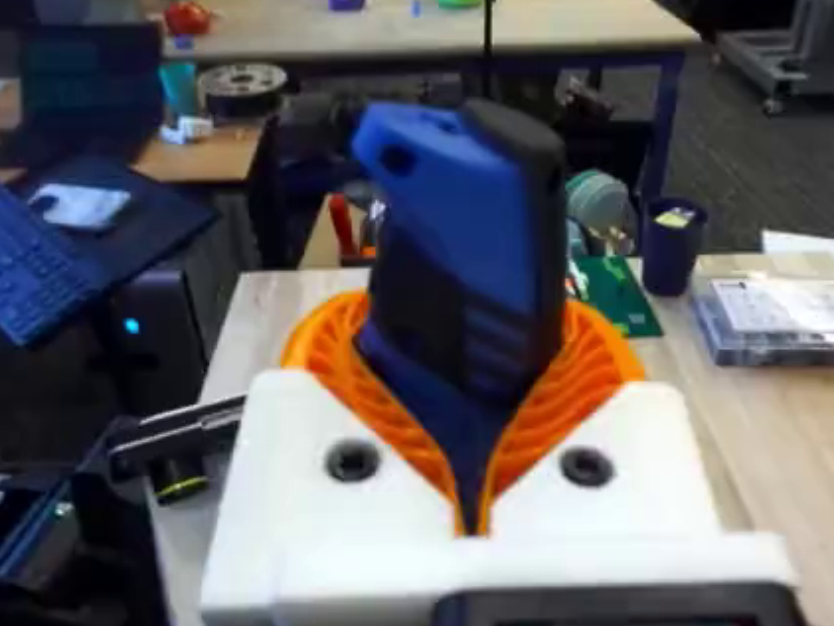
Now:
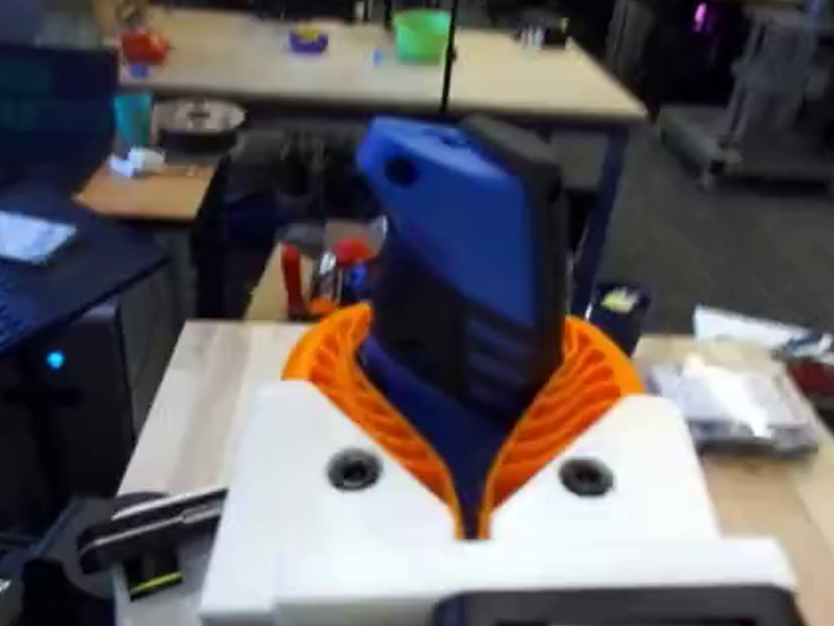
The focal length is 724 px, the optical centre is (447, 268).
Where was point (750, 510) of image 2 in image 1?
[826, 420]
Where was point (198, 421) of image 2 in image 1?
[259, 365]
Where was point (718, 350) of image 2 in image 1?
[785, 264]
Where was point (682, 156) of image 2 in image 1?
[745, 79]
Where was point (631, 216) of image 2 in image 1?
[692, 147]
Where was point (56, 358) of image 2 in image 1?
[132, 325]
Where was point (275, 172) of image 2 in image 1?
[325, 131]
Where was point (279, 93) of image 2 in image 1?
[320, 52]
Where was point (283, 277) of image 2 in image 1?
[334, 228]
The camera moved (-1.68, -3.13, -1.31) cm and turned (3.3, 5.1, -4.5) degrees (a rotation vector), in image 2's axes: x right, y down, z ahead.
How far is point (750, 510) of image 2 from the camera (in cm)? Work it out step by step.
Same point in image 1: (826, 420)
Lens distortion: small
Corrected for the turn = (826, 420) rotated by (-3.3, -5.1, 4.5) degrees = (738, 483)
Shift in y = 483 - 510 = -27 px
Pixels from centre = 483 - 268 = 215 px
Depth = (focal length * move down - pixels from centre * move ahead) / shift = (724 * (-3.13) - 215 * (-1.31)) / (-27) = (-2266.12 - (-281.65)) / (-27) = -1984.47 / (-27) = 73.5 cm
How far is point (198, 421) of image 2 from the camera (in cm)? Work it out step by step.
Same point in image 1: (259, 365)
Lens distortion: small
Corrected for the turn = (259, 365) rotated by (-3.3, -5.1, 4.5) degrees = (177, 393)
Shift in y = 393 - 421 = -28 px
Pixels from centre = 393 - 268 = 125 px
Depth = (focal length * move down - pixels from centre * move ahead) / shift = (724 * (-3.13) - 125 * (-1.31)) / (-28) = (-2266.12 - (-163.75)) / (-28) = -2102.37 / (-28) = 75.1 cm
